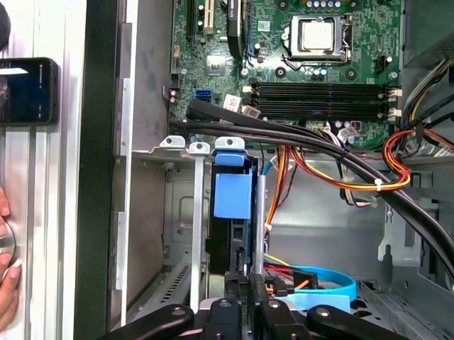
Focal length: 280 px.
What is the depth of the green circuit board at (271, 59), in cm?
30.2
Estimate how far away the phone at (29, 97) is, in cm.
33.0
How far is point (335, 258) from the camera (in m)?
0.313
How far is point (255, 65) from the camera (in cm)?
30.5
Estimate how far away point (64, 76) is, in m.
0.338
